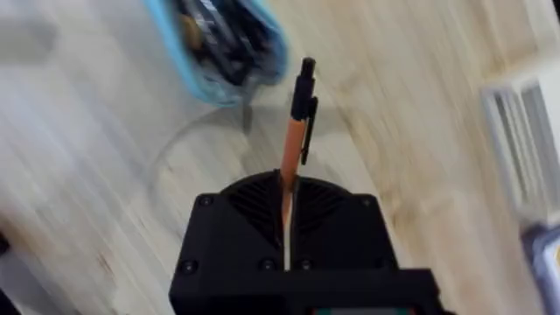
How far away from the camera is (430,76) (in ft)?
1.324

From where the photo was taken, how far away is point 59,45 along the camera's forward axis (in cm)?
34.0

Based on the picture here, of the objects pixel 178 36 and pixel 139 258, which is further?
pixel 139 258

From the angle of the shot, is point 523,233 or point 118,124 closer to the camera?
point 118,124

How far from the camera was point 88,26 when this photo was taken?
0.341 meters

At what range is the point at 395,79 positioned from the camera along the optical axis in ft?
1.305

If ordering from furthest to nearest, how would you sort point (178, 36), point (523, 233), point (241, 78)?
point (523, 233)
point (241, 78)
point (178, 36)

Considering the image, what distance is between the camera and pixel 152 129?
367 mm

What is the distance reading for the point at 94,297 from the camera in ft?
1.273

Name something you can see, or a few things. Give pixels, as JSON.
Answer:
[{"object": "pen", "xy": [295, 131]}]

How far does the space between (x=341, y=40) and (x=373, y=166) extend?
0.161 m

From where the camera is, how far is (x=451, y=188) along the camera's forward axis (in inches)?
17.07

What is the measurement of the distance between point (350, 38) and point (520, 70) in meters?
0.221

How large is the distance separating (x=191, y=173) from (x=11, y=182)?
7.62 inches

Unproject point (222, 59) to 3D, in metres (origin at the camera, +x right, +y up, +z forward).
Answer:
(-0.063, 0.096, 0.330)

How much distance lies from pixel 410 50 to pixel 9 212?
50.5cm

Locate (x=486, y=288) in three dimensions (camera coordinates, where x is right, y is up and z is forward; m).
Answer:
(0.298, -0.199, 0.469)

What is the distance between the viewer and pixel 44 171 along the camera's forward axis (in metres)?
0.358
